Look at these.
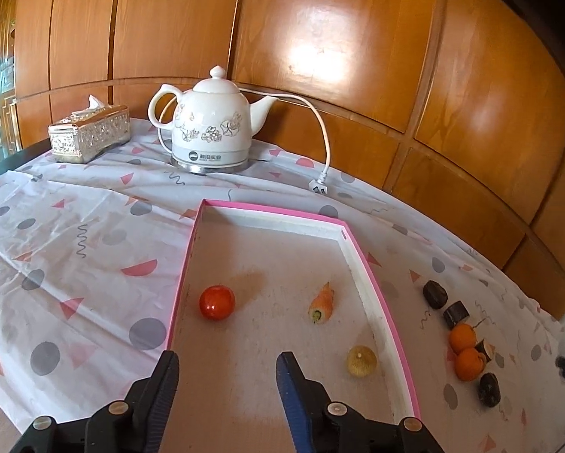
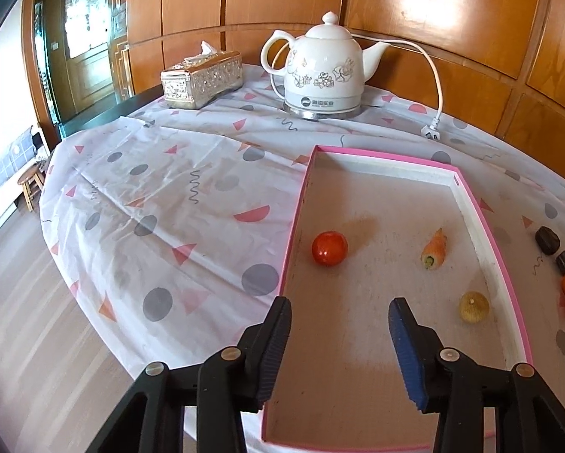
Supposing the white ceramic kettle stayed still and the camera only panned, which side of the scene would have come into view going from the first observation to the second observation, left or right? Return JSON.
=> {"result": "left"}
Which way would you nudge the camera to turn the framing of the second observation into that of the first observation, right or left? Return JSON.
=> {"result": "right"}
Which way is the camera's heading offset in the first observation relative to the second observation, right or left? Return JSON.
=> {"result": "right"}
